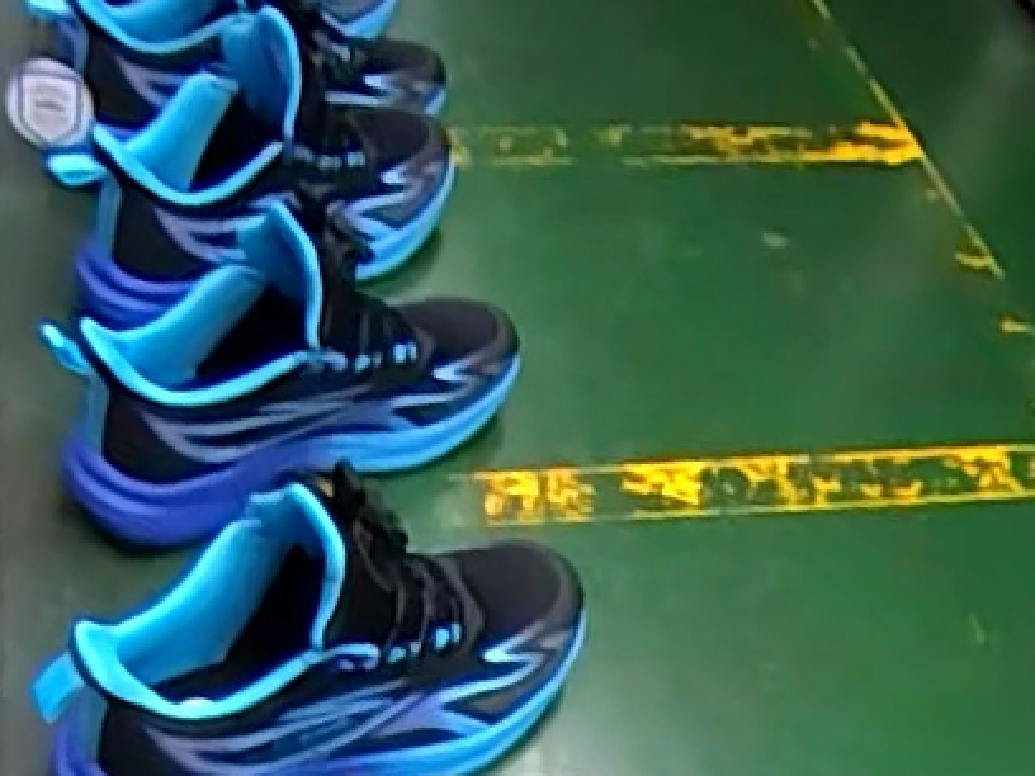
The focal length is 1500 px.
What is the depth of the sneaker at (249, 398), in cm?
72.0
